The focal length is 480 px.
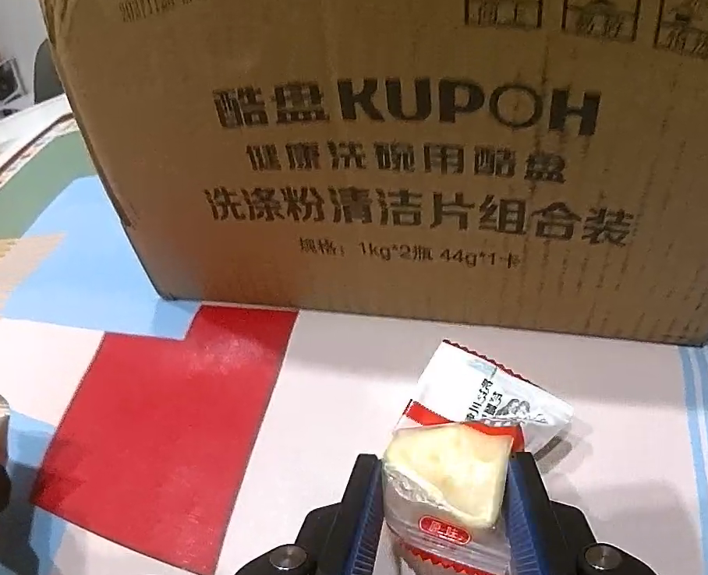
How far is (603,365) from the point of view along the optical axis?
147 millimetres

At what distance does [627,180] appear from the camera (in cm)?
10.8

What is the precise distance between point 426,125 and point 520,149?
0.080 feet

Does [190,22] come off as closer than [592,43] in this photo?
No

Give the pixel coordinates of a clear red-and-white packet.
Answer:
[453, 463]

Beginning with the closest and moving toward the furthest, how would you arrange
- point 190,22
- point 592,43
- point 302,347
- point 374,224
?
point 592,43 < point 190,22 < point 374,224 < point 302,347

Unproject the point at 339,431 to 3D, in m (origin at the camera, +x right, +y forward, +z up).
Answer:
(-0.005, 0.149, -0.046)

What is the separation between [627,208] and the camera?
11.4 centimetres

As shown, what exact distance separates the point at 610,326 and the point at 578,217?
0.050 m

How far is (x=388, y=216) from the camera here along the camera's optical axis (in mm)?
141

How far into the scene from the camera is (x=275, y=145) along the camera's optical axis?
133 mm

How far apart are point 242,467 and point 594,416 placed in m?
0.115

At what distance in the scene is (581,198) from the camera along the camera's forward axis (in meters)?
0.117

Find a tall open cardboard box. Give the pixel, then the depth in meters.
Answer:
[437,113], 0.112 meters

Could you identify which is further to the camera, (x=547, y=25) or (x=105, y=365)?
(x=105, y=365)

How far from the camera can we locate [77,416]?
0.173 meters

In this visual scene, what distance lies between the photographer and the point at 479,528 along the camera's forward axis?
9.9 cm

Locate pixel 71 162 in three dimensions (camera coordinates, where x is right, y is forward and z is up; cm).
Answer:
(-27.5, 39.4, 12.4)

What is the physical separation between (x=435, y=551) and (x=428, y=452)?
2.6 centimetres
